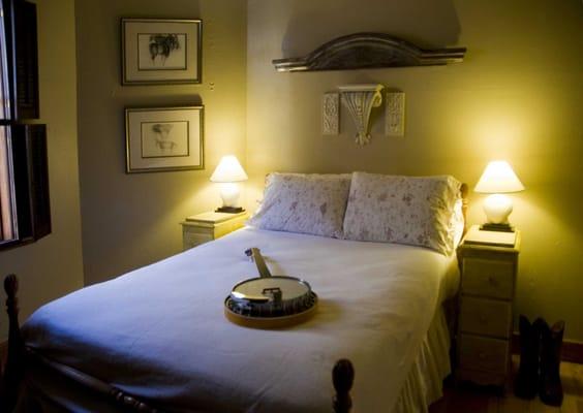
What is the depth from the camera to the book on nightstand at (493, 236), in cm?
275.8
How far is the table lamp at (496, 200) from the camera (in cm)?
288.7
